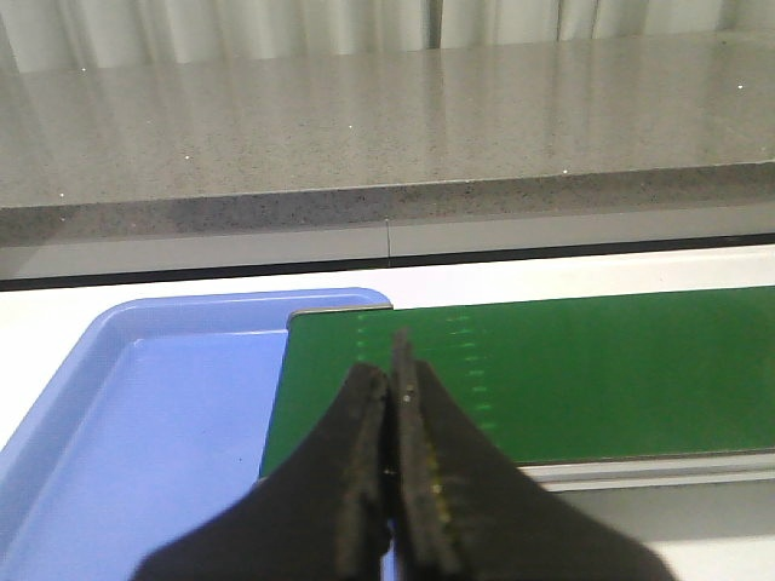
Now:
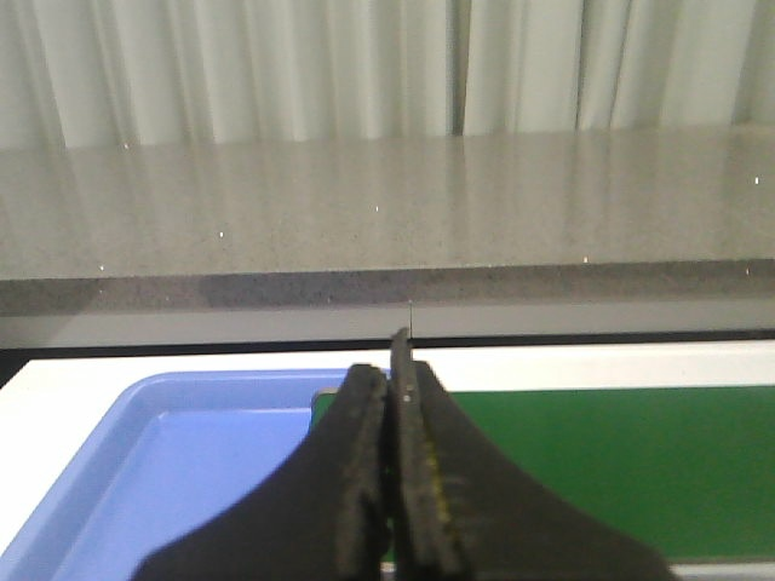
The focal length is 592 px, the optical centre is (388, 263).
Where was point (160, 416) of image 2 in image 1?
[134, 343]
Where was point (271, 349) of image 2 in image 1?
[247, 274]
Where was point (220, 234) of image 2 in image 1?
[186, 157]
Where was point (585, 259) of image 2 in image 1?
[565, 171]
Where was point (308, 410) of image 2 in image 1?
[284, 331]
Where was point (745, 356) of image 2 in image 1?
[723, 263]
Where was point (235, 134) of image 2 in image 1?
[199, 54]
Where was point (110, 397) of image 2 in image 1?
[82, 326]
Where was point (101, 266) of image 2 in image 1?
[61, 194]
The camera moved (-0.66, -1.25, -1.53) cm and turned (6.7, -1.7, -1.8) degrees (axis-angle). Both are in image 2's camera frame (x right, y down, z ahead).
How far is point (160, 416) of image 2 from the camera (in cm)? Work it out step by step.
Same point in image 1: (134, 343)
Lens distortion: small
Corrected for the turn = (134, 343) rotated by (-6.7, 1.7, 1.8) degrees = (146, 406)
Disparity in x = 146 - 160 = -14 px
Pixels from centre = 146 - 388 = -242 px
Depth = (focal length * move right - pixels from centre * move ahead) / disparity = (592 * (-0.66) - (-242) * (-1.53)) / (-14) = (-390.72 - 370.26) / (-14) = -760.98 / (-14) = 54.4 cm
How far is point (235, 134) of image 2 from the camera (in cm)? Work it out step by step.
Same point in image 1: (199, 54)
Lens distortion: small
Corrected for the turn = (199, 54) rotated by (-6.7, 1.7, 1.8) degrees = (229, 125)
Disparity in y = 125 - 134 = -9 px, too small to triangulate
Depth ~ 121.3 cm
